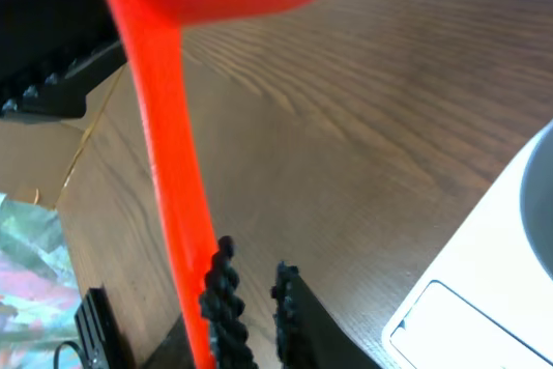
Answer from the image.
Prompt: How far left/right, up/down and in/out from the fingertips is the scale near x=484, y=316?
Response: right 13.9 centimeters, down 7.8 centimeters and forward 7.0 centimeters

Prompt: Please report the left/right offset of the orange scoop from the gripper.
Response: left 1.7 centimeters

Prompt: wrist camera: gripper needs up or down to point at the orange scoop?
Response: up

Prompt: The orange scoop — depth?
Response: approximately 6.7 centimeters

